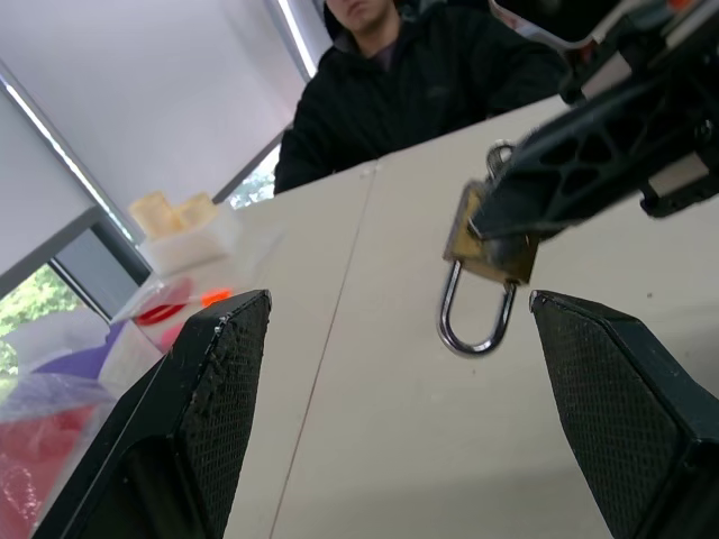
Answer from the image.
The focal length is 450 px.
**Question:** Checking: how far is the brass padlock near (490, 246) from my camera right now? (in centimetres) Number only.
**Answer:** 10.9

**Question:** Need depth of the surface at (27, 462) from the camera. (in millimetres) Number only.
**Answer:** 291

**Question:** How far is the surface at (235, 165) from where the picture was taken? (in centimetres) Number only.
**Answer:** 126.0

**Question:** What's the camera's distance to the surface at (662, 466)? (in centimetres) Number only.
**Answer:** 6.0

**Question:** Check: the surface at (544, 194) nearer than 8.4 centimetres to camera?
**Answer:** no

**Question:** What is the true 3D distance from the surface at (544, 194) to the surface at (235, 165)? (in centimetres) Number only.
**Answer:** 125.2

